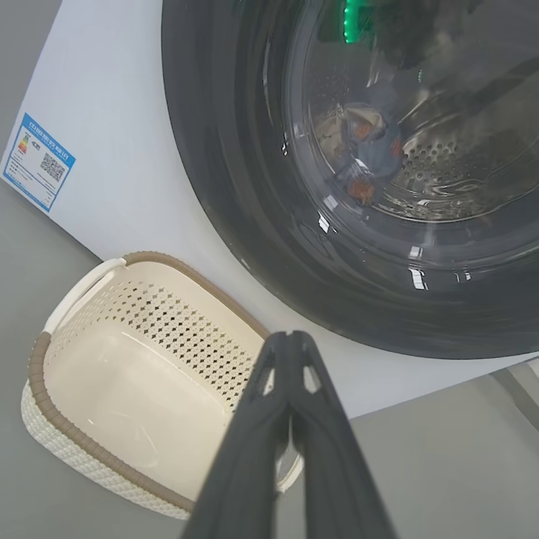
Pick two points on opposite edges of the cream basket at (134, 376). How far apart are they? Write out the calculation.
Actual size ≈ 23.3 cm
Edge pixels: (90, 478), (183, 263)
Size in pixels = √((183 − 90)² + (478 − 263)²) = 234 px
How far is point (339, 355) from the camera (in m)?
0.509
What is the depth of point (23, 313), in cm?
42.5
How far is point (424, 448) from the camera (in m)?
0.829
